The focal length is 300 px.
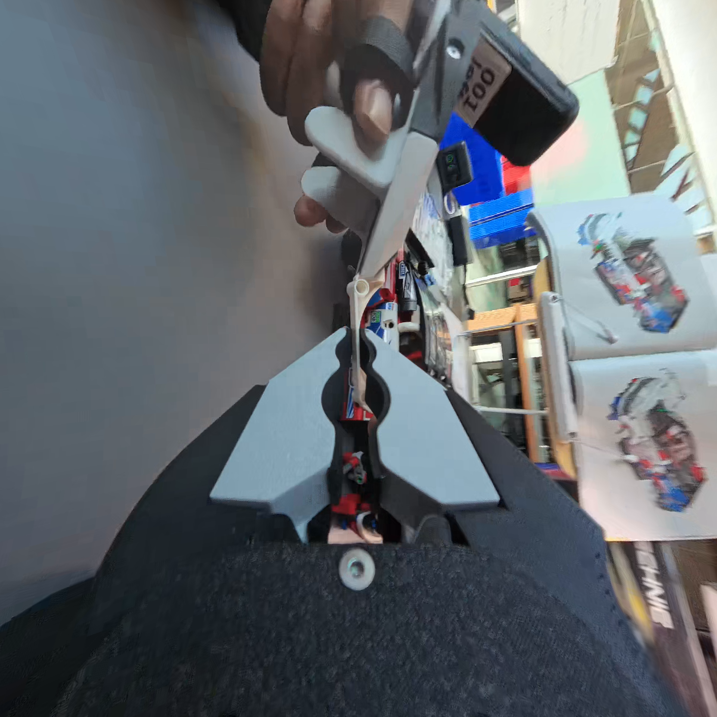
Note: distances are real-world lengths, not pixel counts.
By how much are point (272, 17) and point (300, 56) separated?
0.017m

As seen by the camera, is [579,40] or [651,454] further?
[579,40]

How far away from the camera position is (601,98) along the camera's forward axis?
3.858 meters

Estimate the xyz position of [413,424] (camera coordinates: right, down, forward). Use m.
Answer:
(0.015, 0.018, 0.082)

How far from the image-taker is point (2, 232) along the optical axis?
0.099 metres

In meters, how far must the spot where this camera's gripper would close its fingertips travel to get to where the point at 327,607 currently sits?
0.119

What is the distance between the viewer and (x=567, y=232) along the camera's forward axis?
0.436 meters

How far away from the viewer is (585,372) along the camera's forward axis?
15.95 inches

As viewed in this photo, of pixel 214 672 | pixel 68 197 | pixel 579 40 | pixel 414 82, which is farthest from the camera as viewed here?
pixel 579 40

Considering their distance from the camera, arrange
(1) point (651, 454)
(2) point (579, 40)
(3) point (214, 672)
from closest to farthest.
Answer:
(3) point (214, 672), (1) point (651, 454), (2) point (579, 40)

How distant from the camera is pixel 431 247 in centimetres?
51.8

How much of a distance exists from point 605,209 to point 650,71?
5.867 meters

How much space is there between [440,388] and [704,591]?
2.042 feet

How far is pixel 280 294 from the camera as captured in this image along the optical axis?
0.205m

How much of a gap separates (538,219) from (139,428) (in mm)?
548

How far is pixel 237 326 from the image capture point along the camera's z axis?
17.3cm

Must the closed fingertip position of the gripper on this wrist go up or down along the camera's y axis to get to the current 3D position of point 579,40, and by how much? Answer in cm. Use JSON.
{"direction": "up", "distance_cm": 229.0}

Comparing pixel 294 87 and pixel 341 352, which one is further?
pixel 294 87

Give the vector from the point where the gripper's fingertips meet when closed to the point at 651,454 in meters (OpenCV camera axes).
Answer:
(0.397, 0.145, 0.256)

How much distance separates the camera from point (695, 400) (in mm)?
390

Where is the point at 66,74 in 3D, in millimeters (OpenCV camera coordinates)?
(-114, -111, 117)

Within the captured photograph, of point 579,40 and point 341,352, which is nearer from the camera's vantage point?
point 341,352

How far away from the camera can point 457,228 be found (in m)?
0.646

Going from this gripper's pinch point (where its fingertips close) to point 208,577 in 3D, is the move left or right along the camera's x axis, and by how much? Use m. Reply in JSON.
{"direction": "left", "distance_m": 0.024}

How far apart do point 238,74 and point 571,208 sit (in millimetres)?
484

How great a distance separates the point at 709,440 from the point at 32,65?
683mm

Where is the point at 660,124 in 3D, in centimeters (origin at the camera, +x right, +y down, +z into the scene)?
(370.6, -286.9, 368.8)
